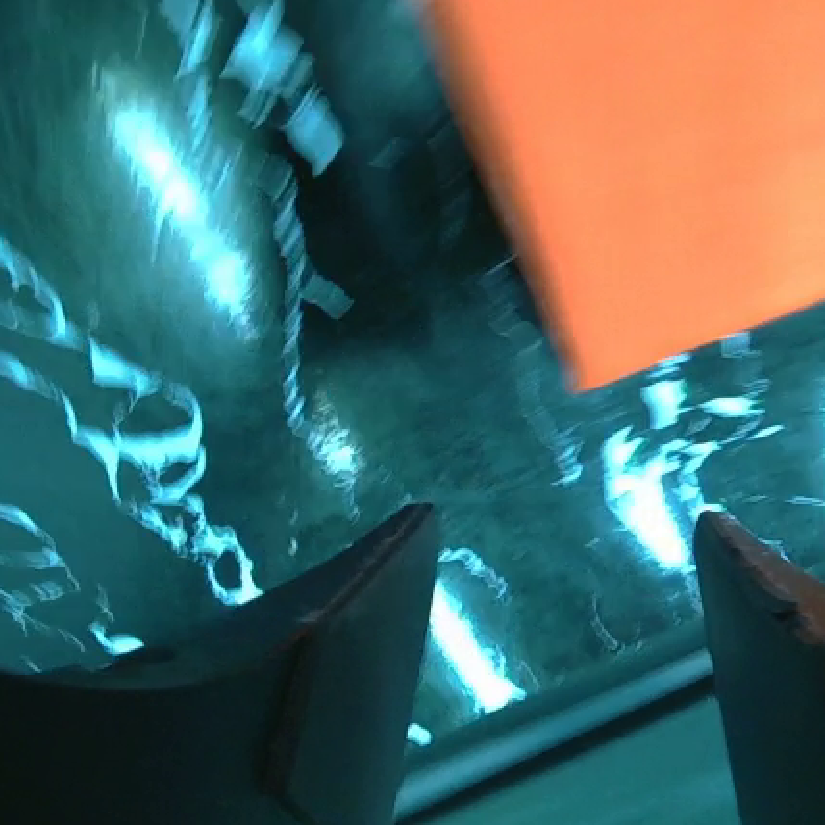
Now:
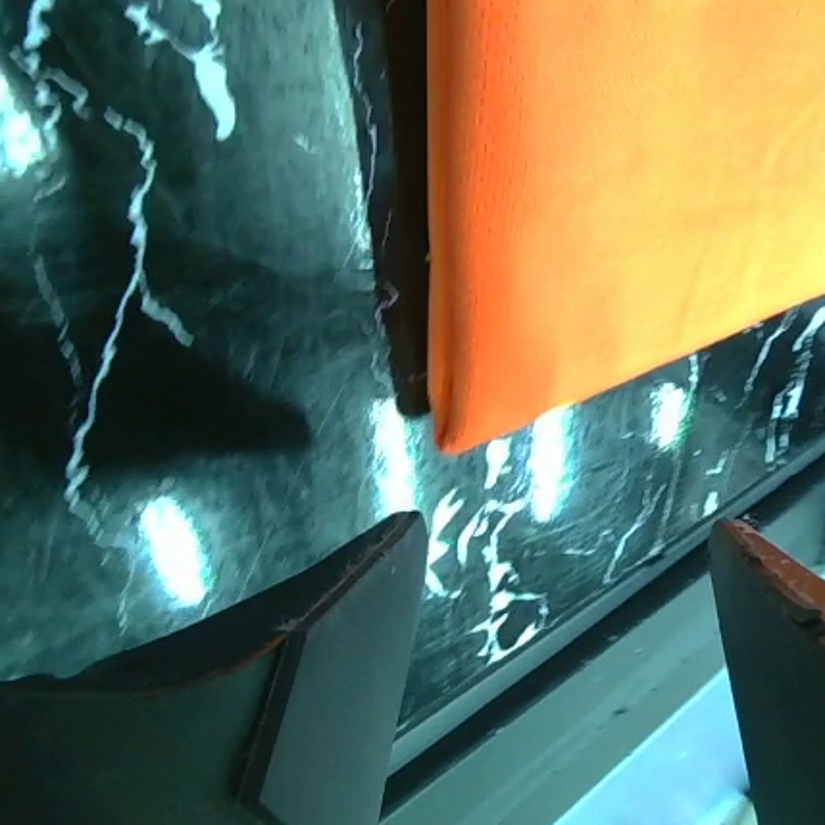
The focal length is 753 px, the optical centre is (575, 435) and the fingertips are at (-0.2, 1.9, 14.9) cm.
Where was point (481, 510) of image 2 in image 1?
[665, 449]
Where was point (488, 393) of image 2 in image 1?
[598, 334]
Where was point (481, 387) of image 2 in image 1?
[587, 329]
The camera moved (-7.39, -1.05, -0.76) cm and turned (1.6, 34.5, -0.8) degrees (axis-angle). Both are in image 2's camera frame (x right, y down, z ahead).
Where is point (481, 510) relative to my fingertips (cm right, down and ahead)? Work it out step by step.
Match in image 1: (665, 449)
Lens distortion: small
Without the rotation = (665, 449) rotated by (-1.6, -34.5, 0.8) degrees = (179, 472)
Shift in x = 179 - 481 = -302 px
Pixels from centre = 179 - 575 = -396 px
Depth = (focal length * move right - pixels from centre * move ahead) / shift = (753 * (-7.39) - (-396) * (-0.76)) / (-302) = (-5564.67 - 300.96) / (-302) = -5865.63 / (-302) = 19.4 cm
Right of the camera = (x - centre x) * depth / focal length = (481 - 575) * 19.4 / 753 = -2.4 cm
Down from the camera = (y - centre y) * depth / focal length = (510 - 435) * 19.4 / 753 = 1.9 cm
Offset = (right, down, depth) - fingertips = (-2.4, 1.9, 19.4) - (-0.2, 1.9, 14.9) = (-2.2, 0.0, 4.5) cm
Between the fingers? no
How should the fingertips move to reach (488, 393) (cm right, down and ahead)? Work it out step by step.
Match in image 1: (598, 334)
Lens distortion: small
Without the rotation = (598, 334) rotated by (-1.6, -34.5, 0.8) degrees = (93, 336)
Shift in x = 93 - 488 = -395 px
Pixels from centre = 93 - 575 = -482 px
Depth = (focal length * move right - pixels from centre * move ahead) / shift = (753 * (-7.39) - (-482) * (-0.76)) / (-395) = (-5564.67 - 366.32) / (-395) = -5930.99 / (-395) = 15.0 cm
Right of the camera = (x - centre x) * depth / focal length = (488 - 575) * 15.0 / 753 = -1.7 cm
Down from the camera = (y - centre y) * depth / focal length = (393 - 435) * 15.0 / 753 = -0.8 cm
Offset = (right, down, depth) - fingertips = (-1.7, -0.8, 15.0) - (-0.2, 1.9, 14.9) = (-1.5, -2.7, 0.1) cm
Between the fingers? no
